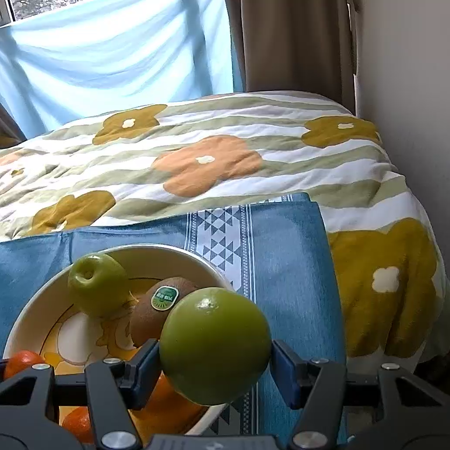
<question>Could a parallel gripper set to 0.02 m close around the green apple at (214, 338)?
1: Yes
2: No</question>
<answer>2</answer>
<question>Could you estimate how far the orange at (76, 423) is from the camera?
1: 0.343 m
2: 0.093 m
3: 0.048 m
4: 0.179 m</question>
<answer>4</answer>
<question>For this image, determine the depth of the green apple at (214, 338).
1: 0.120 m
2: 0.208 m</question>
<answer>1</answer>
